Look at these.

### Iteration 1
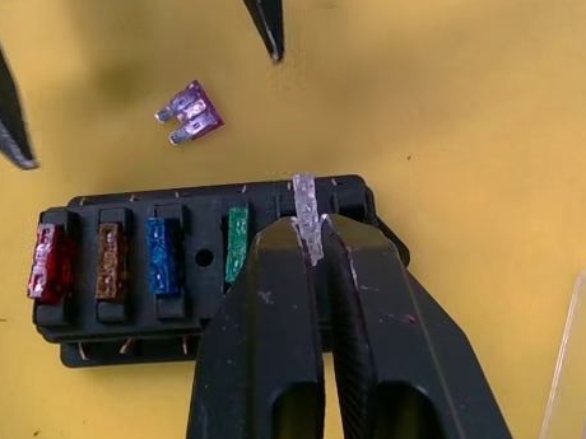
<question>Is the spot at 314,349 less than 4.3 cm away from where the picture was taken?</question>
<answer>no</answer>

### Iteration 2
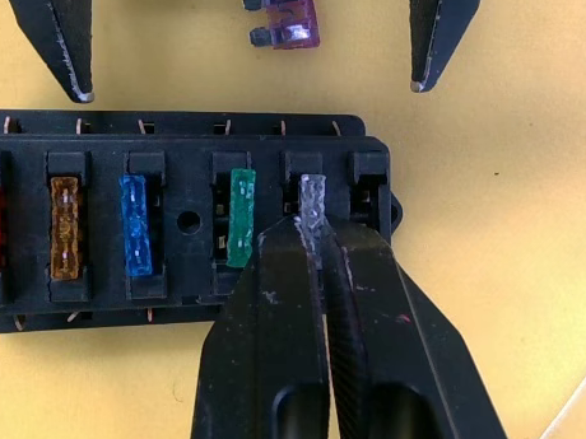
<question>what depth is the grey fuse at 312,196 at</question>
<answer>about 10.5 cm</answer>
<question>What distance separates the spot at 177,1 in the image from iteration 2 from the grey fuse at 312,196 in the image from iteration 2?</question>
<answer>about 6.8 cm</answer>
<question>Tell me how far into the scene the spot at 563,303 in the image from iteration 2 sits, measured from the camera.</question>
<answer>about 14.7 cm</answer>
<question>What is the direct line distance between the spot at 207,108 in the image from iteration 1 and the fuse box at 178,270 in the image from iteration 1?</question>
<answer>about 6.2 cm</answer>
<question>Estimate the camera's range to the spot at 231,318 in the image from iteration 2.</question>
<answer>about 6.9 cm</answer>
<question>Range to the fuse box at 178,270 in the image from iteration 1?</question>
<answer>about 12.7 cm</answer>
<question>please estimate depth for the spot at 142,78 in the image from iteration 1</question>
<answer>about 17.2 cm</answer>
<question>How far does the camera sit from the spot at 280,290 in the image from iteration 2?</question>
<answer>about 7.1 cm</answer>
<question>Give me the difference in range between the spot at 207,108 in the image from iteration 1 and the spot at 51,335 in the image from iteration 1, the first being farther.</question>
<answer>about 3.5 cm</answer>
